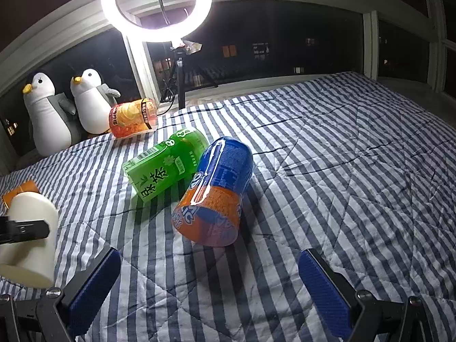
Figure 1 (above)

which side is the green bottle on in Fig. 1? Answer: left
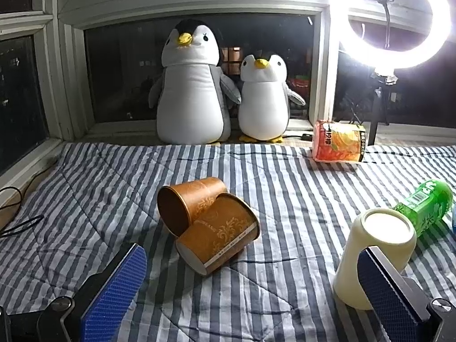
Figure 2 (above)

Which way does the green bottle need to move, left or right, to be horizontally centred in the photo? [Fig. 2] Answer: left
